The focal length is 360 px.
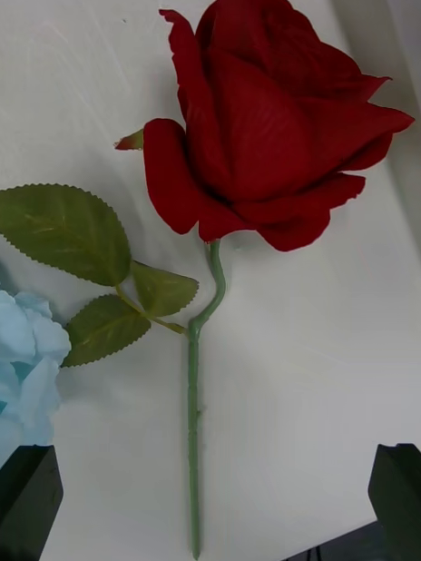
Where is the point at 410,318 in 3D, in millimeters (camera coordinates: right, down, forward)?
(113, 21, 202)

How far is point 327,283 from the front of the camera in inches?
7.52

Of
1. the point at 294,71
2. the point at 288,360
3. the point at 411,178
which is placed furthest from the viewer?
the point at 288,360

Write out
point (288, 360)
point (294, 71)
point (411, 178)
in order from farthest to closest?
point (288, 360)
point (411, 178)
point (294, 71)

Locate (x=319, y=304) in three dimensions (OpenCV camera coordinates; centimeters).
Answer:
(6.0, 1.3, 19.5)

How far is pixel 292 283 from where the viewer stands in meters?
0.19

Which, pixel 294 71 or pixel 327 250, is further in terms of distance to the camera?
pixel 327 250

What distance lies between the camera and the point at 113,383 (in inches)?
8.16

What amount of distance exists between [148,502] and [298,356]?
0.493ft

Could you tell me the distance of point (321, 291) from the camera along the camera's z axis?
193 mm

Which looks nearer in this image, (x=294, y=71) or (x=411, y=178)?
(x=294, y=71)

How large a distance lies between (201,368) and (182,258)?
0.07 m

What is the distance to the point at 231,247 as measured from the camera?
0.18m

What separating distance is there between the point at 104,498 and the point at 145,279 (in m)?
0.17

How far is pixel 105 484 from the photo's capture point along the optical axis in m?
0.24

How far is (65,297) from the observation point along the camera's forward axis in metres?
0.19

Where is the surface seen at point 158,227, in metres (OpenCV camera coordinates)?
(-0.026, -0.026, 0.175)

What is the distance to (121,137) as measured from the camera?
159mm

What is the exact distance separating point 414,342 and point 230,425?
0.395 feet

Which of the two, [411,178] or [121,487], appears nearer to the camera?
[411,178]

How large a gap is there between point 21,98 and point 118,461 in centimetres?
21.3

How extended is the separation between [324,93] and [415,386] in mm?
182

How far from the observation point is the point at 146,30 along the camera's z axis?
14.4 centimetres
